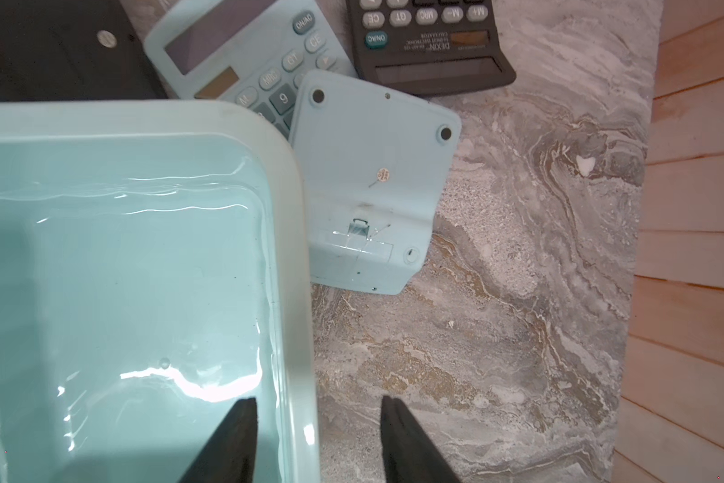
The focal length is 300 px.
Q1. Which way should I jog the tool to line it up with the black calculator seen at (425, 37), left or right? Reply in plain English.
A1. Right, no doubt.

Q2. how far in front of the tool tip is the face-up teal calculator seen at (234, 46), along the approach
Reply in plain English.
A2. Looks like 0.187 m.

Q3. Aligning with the face-up teal calculator seen at (234, 46). Lateral correction? Vertical correction? Reply in plain English.
A3. Move the gripper 0.063 m to the left and 0.106 m up.

Q4. Compute the depth of the black calculator seen at (425, 37) in camera coordinates. Reply in plain English.
A4. I'd estimate 0.241 m.

